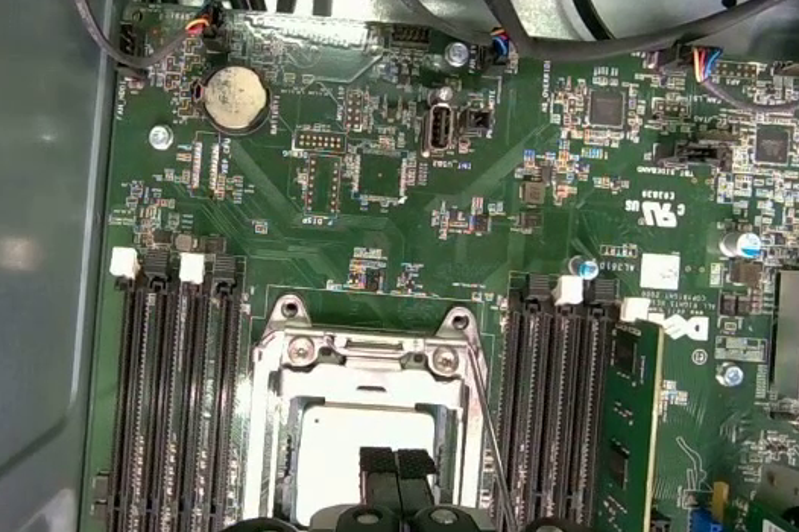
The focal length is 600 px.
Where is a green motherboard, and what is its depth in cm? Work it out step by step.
Location: (385, 175)
Opposite edges: (101, 293), (778, 293)
Span in the image = 778 − 101 = 677 px
Physical span ≈ 22.5 cm
Depth = focal length × physical span ÷ span in the image = 600 × 22.5 ÷ 677 = 19.9 cm
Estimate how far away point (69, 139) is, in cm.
17.3
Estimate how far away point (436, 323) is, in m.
0.20
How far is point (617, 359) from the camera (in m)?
0.19
